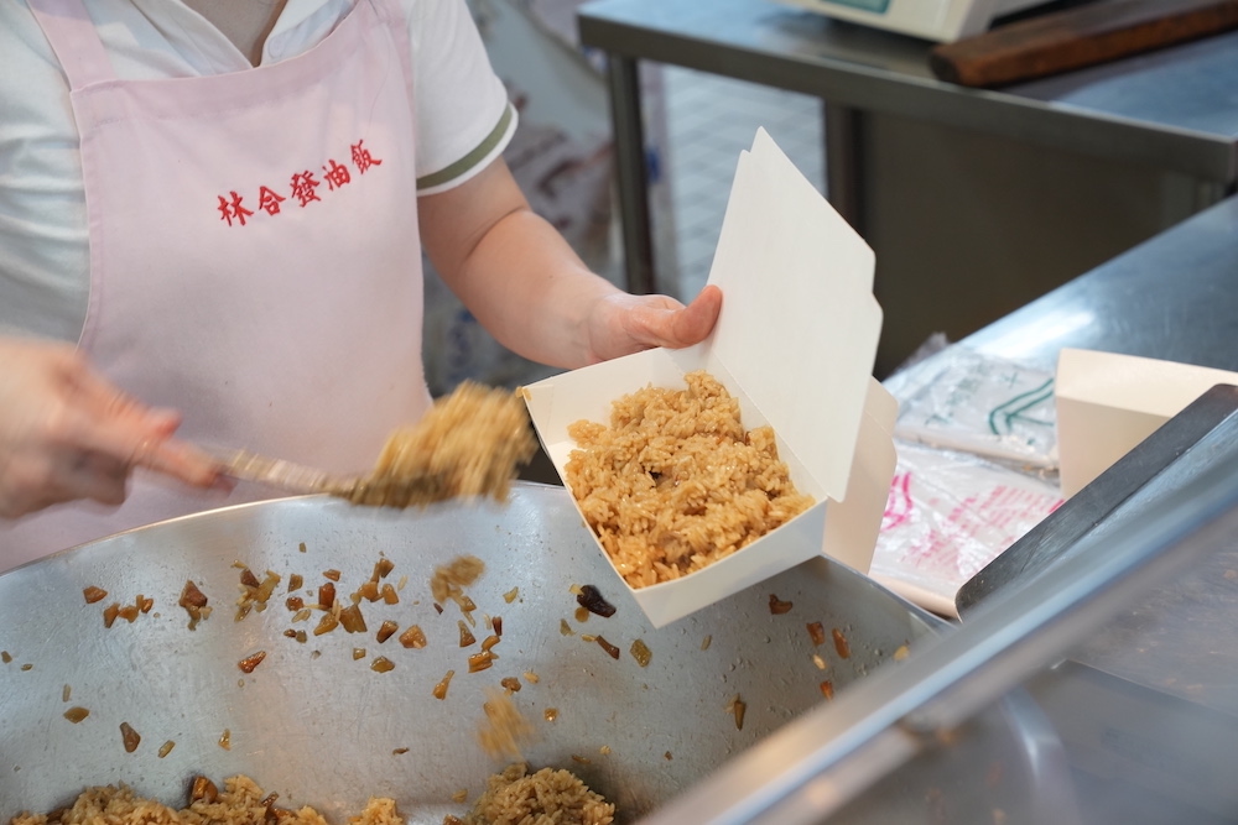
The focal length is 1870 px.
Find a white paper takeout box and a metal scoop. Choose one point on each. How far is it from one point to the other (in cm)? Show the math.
White paper takeout box: at (769, 375), depth ≈ 97.6 cm
Metal scoop: at (419, 455), depth ≈ 99.0 cm
Offset in the image plane ≈ 18.9 cm
Depth offset = 99.0 - 97.6 = 1.4 cm
Distance = √(offset in the image plane² + depth offset²) = √(18.9² + 1.4²) = 19.0 cm
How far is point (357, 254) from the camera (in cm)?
120.6
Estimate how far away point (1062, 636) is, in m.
0.736
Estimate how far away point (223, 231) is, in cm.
113.7
